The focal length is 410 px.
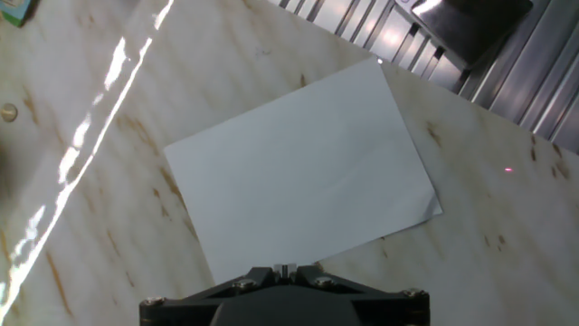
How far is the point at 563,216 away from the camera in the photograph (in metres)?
0.479

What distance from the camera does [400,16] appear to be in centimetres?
50.6

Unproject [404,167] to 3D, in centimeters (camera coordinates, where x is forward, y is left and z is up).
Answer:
(50.0, -13.8, -1.1)

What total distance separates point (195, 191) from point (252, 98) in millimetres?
142

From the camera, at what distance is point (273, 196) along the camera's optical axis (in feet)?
1.701

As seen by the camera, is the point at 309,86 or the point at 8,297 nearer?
the point at 309,86

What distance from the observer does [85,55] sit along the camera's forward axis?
0.553 m

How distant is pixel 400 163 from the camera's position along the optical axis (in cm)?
50.1

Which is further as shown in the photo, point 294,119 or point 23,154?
point 23,154

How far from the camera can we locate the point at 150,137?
0.540 m

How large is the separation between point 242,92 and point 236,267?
8.82 inches

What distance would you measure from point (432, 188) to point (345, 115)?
13.9cm

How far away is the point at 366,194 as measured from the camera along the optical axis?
0.505 m

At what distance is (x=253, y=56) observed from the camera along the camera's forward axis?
0.525m

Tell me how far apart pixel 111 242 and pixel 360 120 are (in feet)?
1.191

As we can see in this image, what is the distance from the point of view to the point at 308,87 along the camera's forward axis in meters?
0.515

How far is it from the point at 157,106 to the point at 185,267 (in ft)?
0.701

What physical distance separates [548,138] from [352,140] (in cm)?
22.9

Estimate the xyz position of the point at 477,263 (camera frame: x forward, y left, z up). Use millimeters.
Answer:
(490, -221, -125)

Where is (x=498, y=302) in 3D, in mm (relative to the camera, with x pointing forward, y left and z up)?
(487, -244, -170)

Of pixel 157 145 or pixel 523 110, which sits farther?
pixel 157 145
